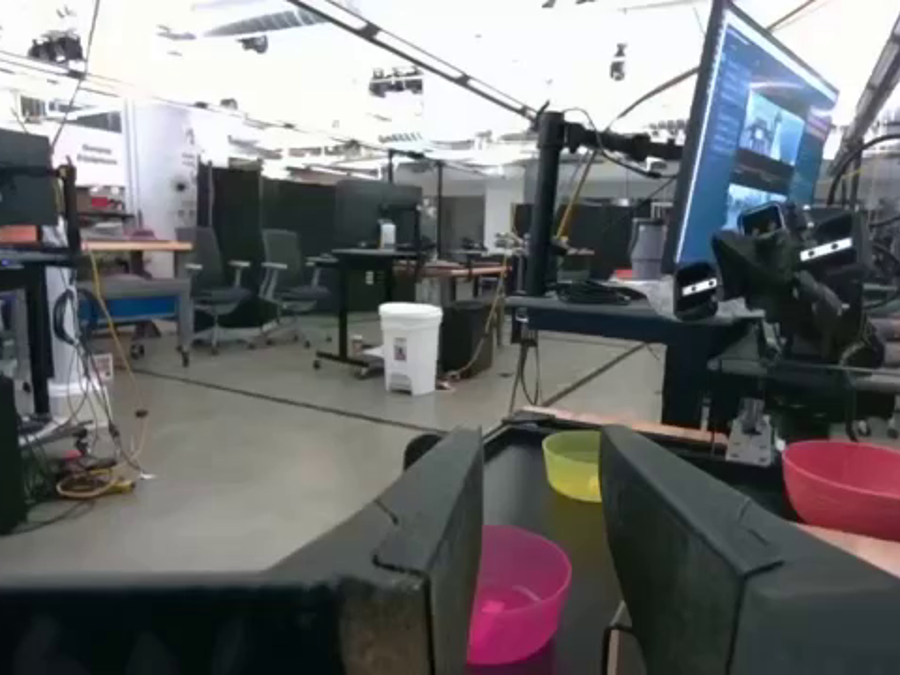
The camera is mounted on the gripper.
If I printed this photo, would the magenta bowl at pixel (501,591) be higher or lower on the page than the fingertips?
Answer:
lower
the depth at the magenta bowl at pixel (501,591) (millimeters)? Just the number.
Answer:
469
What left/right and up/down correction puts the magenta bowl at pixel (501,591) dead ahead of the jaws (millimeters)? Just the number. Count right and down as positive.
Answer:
0, 285
